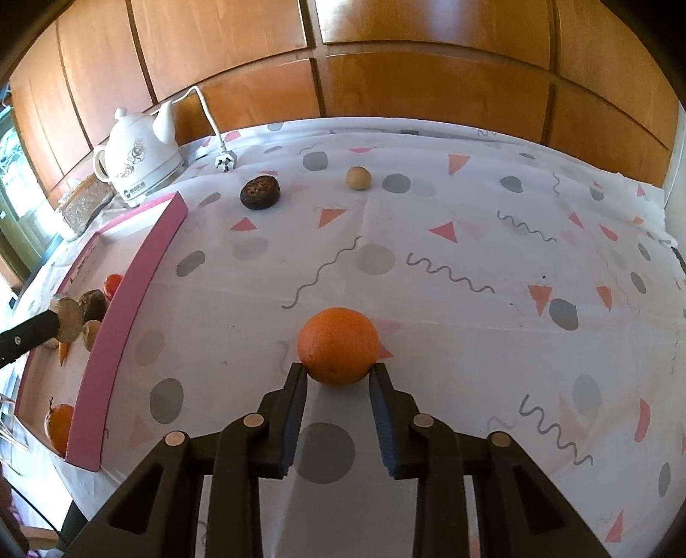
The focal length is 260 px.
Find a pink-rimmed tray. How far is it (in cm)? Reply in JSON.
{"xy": [129, 247], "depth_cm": 25.4}
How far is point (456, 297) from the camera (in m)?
0.161
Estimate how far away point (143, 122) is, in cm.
28.7
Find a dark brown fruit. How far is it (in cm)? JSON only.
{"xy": [260, 192], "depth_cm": 23.6}
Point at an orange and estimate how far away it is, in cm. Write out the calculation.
Location: (337, 341)
Edges: (297, 340), (377, 350)
Apparent span = sqrt((377 - 297)**2 + (350 - 340)**2) = 81 px
Physical span ~ 3.7 cm
Depth = focal length * physical span / apparent span = 260 * 3.7 / 81 = 11.9 cm
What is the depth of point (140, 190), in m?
0.345
